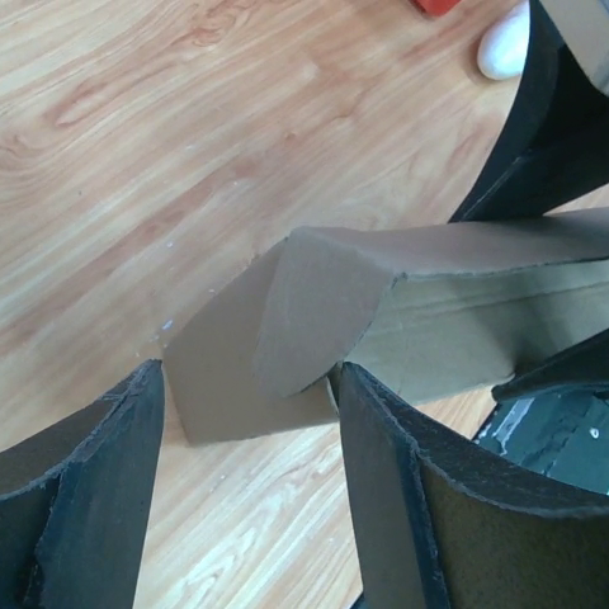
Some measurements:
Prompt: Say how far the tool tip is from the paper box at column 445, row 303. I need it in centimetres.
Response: 7.1 centimetres.

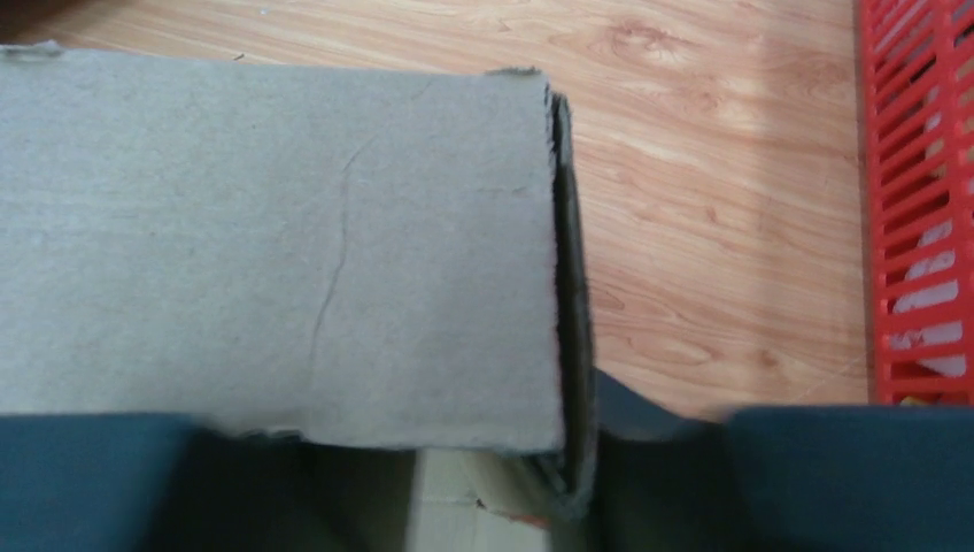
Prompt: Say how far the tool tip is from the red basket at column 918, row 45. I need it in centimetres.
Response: 29.4 centimetres.

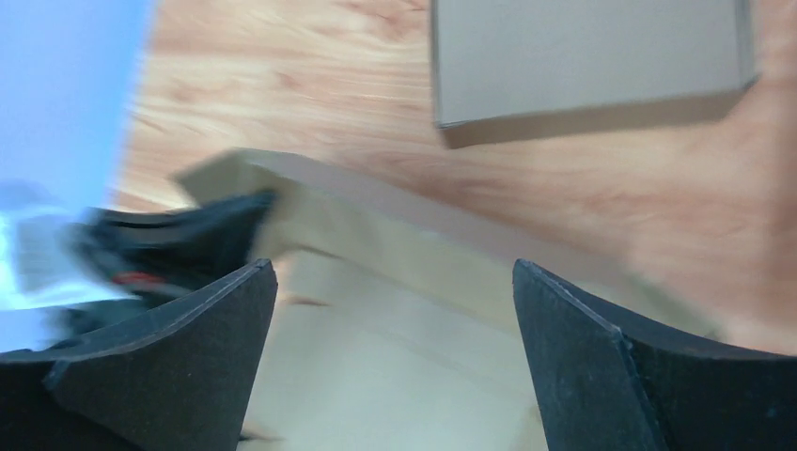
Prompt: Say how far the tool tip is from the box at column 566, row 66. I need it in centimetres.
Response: 31.3 centimetres.

